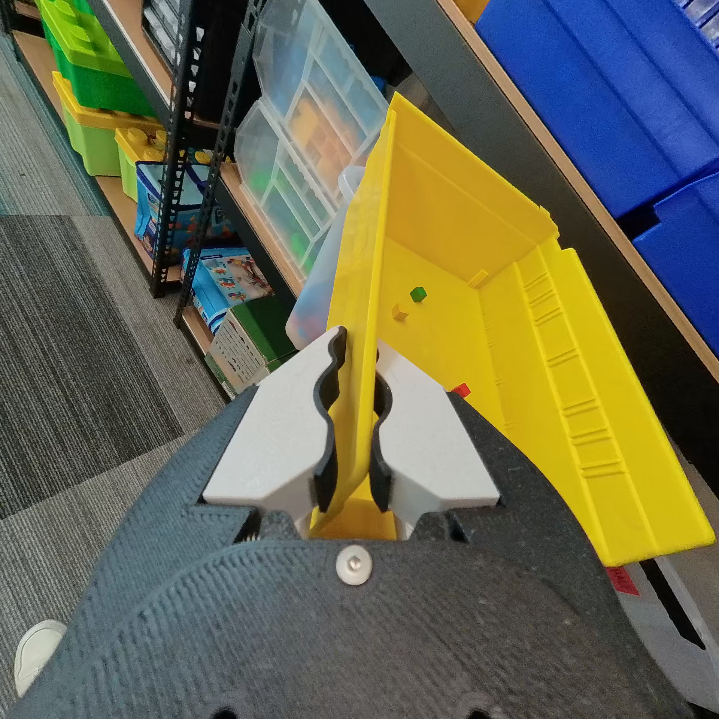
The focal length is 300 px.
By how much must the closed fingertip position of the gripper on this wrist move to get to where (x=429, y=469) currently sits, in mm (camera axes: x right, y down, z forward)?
(16, 40, -82)

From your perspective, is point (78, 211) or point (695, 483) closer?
point (695, 483)

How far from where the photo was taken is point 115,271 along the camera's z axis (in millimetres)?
1118

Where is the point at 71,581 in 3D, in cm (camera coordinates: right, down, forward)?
(-71.8, 55.2, 75.2)

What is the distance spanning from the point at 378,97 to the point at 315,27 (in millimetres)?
154

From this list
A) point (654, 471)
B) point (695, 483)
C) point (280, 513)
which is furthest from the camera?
point (695, 483)

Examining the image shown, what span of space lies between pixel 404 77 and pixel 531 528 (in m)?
1.123

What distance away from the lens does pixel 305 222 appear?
0.597 metres

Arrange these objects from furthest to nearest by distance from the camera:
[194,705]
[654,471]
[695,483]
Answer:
[695,483]
[654,471]
[194,705]

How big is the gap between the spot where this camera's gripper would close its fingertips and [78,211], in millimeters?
1538

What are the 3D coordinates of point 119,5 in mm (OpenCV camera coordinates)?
(-564, -833, 709)

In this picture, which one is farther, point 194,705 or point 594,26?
point 594,26

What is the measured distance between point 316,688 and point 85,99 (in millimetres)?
1483

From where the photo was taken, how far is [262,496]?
0.211ft

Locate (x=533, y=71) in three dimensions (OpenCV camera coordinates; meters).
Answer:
(0.181, -0.300, 0.314)

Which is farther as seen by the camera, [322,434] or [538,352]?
[538,352]

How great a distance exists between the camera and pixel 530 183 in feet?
1.068

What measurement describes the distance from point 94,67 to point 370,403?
1.382m

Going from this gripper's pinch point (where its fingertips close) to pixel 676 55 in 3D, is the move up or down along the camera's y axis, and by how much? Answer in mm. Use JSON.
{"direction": "up", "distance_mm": 237}

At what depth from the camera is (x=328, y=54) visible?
0.444 meters

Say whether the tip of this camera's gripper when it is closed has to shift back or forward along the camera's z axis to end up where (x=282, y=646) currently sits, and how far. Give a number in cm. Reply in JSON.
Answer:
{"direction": "back", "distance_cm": 11.1}

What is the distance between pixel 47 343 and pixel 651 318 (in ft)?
4.550

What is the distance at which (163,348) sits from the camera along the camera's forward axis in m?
1.101

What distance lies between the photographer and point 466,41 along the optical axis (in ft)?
1.040

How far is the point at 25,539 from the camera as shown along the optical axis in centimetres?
73.8

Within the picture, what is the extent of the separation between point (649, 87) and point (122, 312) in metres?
1.366

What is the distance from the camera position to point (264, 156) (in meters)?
0.602
